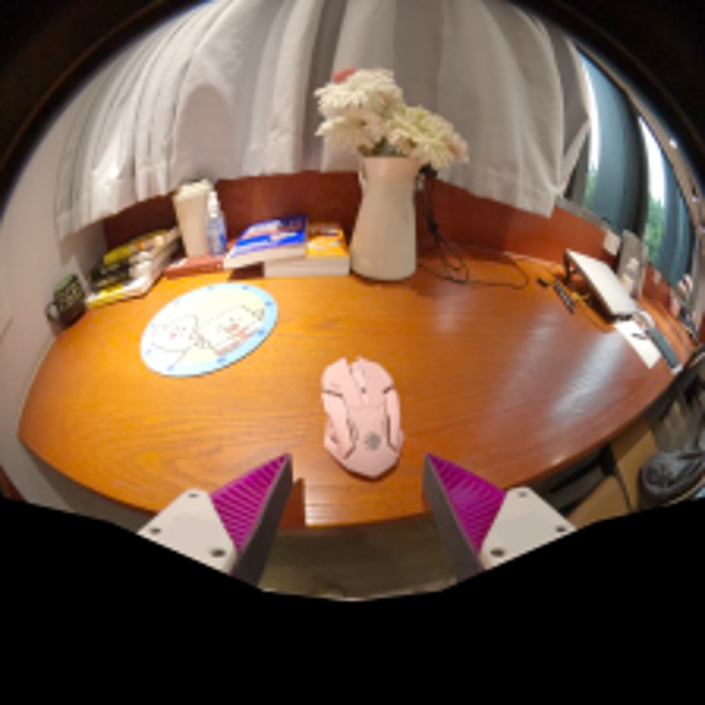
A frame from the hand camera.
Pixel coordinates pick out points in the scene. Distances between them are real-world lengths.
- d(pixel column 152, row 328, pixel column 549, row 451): 55.3cm
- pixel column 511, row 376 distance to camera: 31.0cm
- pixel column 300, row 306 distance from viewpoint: 39.3cm
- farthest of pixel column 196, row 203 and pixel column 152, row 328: Pixel column 196, row 203
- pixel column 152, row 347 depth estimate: 31.1cm
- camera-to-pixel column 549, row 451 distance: 22.4cm
